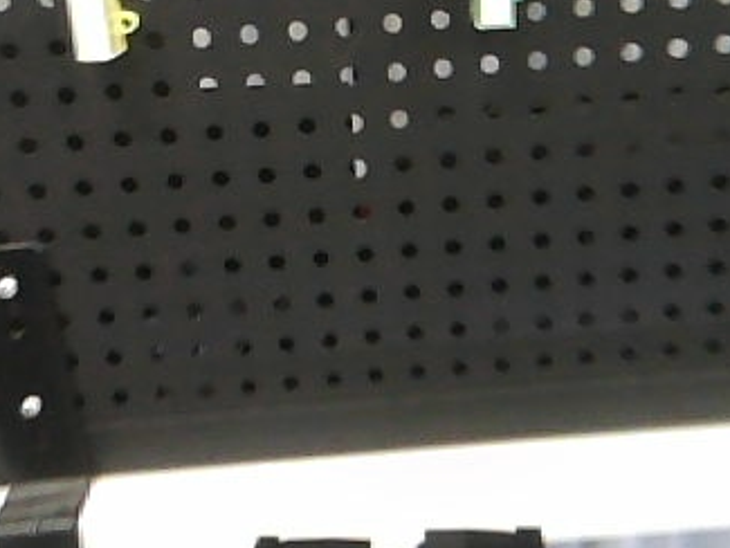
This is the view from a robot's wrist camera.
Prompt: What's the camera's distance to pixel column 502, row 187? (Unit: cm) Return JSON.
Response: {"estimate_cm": 39.7}

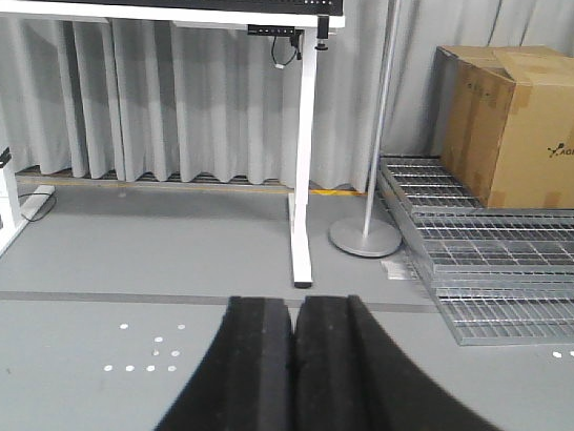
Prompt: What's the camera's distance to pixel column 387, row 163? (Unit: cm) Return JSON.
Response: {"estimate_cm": 229.9}

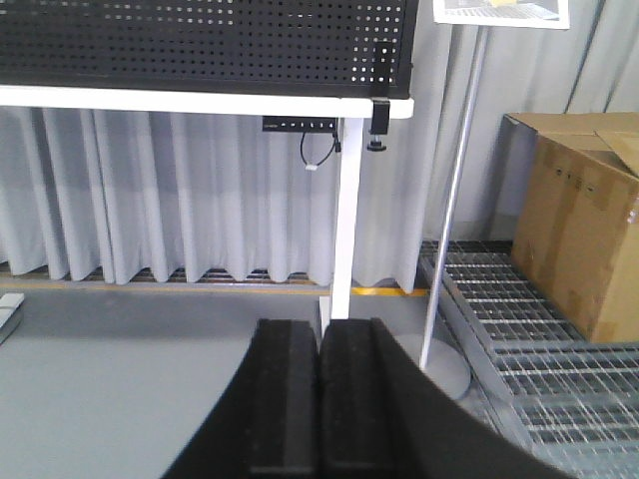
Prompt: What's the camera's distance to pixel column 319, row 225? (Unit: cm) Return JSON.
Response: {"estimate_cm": 174.0}

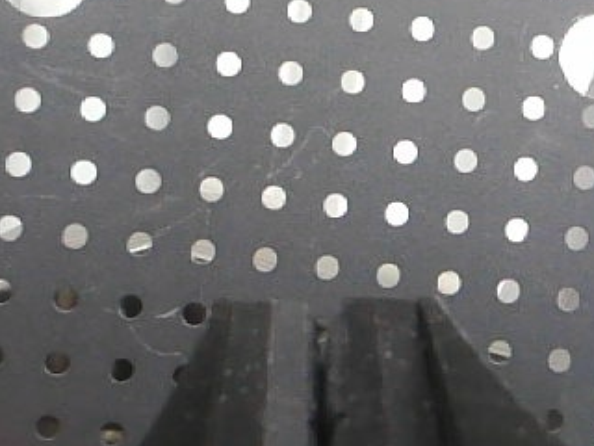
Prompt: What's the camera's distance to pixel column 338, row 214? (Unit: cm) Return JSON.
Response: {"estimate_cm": 22.9}

